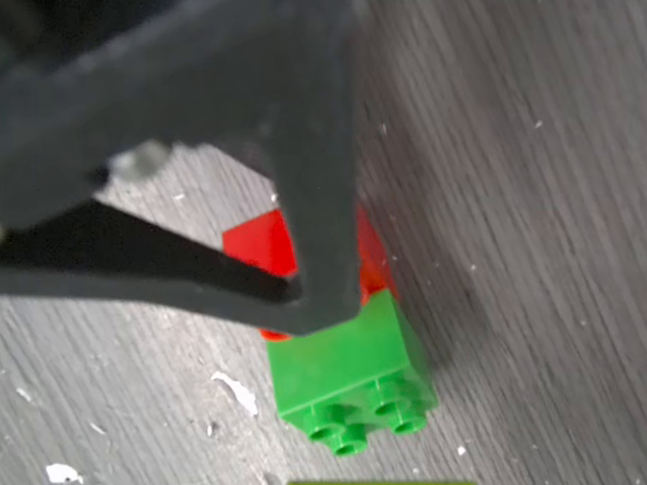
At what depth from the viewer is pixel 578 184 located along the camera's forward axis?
143 mm

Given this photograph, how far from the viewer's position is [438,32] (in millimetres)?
146

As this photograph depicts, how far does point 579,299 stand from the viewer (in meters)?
0.145

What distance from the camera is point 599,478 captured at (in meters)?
0.149

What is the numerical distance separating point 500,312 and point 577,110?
0.052 metres

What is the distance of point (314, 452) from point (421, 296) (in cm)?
5.3

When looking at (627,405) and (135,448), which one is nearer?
(627,405)

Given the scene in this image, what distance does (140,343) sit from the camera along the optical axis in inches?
6.76

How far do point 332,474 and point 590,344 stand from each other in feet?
0.265

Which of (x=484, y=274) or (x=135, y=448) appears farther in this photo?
(x=135, y=448)

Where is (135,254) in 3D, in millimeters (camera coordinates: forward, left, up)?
(90, 27, -2)

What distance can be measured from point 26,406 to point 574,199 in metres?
0.167

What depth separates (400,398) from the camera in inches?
4.93

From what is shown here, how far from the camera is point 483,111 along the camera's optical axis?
0.146 meters

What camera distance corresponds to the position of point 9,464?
18.5 centimetres

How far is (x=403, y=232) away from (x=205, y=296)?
7.0 centimetres

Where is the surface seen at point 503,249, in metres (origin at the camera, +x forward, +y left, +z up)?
(0.148, -0.048, -0.002)

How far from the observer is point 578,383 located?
0.485 ft

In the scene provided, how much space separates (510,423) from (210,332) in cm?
8.8

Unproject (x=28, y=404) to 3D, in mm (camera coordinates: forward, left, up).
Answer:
(181, 86, -45)
